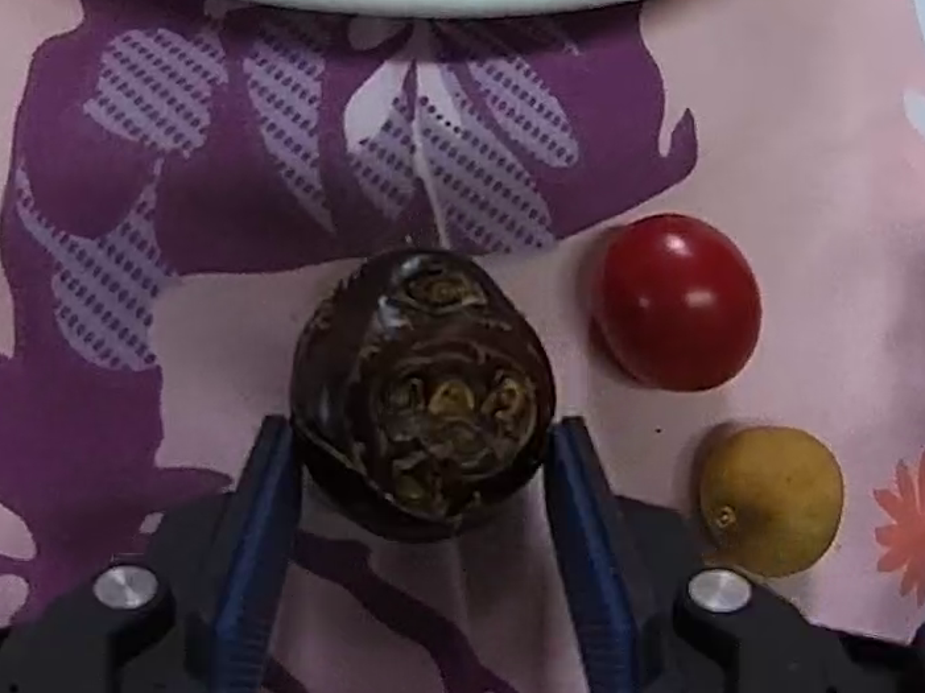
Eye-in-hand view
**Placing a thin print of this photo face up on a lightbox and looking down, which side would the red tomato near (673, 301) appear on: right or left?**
right

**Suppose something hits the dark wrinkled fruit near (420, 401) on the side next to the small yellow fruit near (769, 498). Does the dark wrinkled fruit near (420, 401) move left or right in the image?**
left

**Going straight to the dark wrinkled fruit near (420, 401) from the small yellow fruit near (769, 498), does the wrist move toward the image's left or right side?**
left

